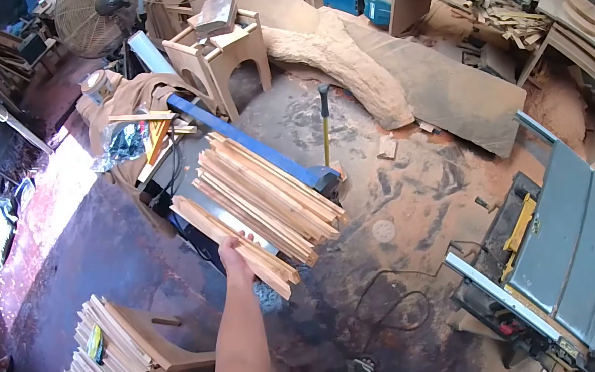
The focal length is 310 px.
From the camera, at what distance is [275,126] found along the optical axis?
205.1 centimetres

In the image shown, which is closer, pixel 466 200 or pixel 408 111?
pixel 466 200

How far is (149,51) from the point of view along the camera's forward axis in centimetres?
173.0

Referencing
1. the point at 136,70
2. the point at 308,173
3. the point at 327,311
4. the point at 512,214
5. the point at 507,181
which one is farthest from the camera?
the point at 136,70

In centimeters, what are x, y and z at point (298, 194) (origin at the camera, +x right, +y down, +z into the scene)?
(0.2, 2.1, 71.0)

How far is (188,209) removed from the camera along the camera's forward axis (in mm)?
750

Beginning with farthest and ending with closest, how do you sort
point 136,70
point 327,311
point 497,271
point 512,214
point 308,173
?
1. point 136,70
2. point 327,311
3. point 512,214
4. point 497,271
5. point 308,173

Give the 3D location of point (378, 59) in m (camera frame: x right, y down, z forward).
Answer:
(0.512, -0.864, 1.900)

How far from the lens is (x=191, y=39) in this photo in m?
2.000

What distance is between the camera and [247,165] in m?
0.765

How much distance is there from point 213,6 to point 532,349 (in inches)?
90.25

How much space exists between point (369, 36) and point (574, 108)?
1.442 metres

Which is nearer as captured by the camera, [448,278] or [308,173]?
[308,173]

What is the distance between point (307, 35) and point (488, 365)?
2.369 metres

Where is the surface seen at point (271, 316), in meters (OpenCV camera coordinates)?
(-0.137, 0.639, 1.429)

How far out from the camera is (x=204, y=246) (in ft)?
3.816

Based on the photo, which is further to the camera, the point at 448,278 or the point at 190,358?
the point at 448,278

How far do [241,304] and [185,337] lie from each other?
49.54 inches

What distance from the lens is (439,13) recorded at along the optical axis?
2331 millimetres

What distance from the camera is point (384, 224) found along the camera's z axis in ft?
5.359

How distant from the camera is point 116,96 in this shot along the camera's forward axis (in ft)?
3.906

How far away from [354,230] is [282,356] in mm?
760

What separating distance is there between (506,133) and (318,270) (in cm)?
137.7
